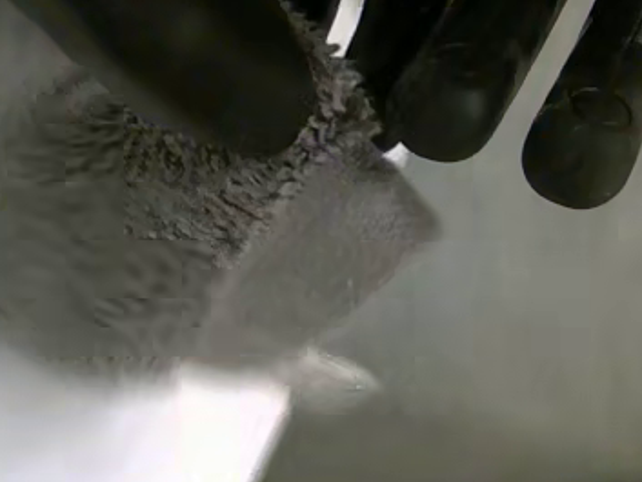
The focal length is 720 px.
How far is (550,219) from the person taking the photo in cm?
68.6

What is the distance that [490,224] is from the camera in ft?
2.326

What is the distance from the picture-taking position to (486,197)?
694 mm

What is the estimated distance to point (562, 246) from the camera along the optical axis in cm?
69.6

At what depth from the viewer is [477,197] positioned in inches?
27.46
